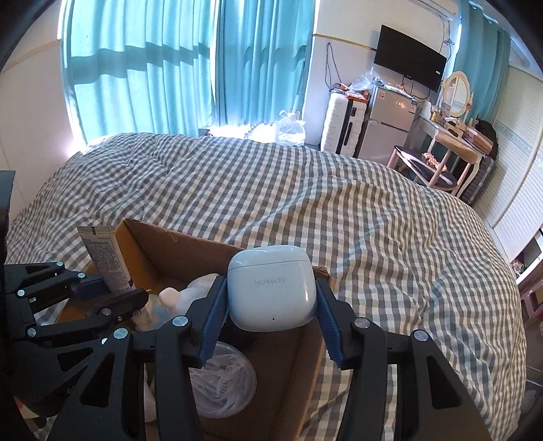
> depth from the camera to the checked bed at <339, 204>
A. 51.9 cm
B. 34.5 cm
B.
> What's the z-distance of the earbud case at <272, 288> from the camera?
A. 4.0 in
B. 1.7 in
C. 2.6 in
A.
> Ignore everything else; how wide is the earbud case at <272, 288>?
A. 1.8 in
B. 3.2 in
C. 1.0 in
A.
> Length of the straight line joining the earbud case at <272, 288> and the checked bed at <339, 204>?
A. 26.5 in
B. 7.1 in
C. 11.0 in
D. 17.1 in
C.
